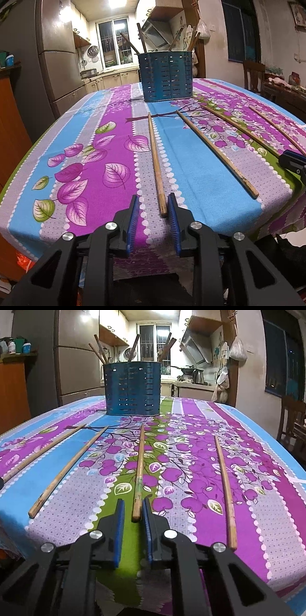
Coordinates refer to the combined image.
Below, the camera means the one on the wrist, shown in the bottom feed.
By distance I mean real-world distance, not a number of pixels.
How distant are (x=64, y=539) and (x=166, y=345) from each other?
17.05 inches

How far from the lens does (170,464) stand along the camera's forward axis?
196 millimetres

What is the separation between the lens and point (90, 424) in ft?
1.097

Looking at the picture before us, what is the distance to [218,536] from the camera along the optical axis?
108mm

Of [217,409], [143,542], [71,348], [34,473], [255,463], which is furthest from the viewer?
[71,348]

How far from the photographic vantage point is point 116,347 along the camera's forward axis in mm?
2816

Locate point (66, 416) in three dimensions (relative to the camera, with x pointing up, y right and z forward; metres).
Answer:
(0.143, -0.257, 0.414)

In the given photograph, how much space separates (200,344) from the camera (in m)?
1.794

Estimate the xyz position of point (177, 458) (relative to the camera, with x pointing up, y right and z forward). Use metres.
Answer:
(0.006, 0.034, 0.212)

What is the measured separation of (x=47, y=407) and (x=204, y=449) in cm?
110.2

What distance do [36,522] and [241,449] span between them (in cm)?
31.0

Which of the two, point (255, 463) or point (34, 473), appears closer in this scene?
point (34, 473)

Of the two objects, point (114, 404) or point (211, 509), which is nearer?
point (211, 509)

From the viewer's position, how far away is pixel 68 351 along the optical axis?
0.763 m

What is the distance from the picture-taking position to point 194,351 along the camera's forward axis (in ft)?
6.899

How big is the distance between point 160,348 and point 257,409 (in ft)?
9.091

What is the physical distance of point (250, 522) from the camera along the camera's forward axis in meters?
0.119
